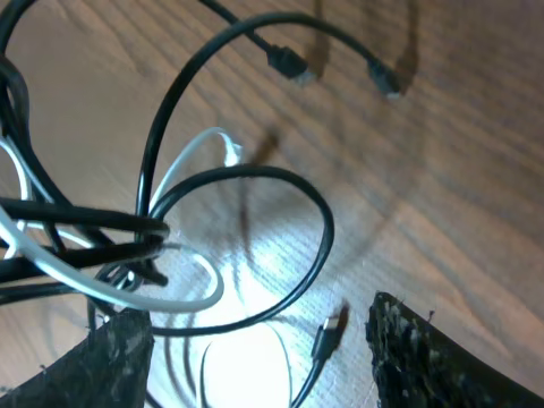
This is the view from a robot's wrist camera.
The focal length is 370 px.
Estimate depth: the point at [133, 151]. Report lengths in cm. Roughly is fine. 27 cm or so.
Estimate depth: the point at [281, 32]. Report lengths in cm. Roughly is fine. 22 cm or so.
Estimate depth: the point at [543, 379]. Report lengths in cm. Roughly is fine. 18 cm or so.
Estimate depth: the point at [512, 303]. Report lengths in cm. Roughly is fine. 19 cm or so.
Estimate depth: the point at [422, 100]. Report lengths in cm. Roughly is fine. 20 cm or so.
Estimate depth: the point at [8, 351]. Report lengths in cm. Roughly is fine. 33 cm or so.
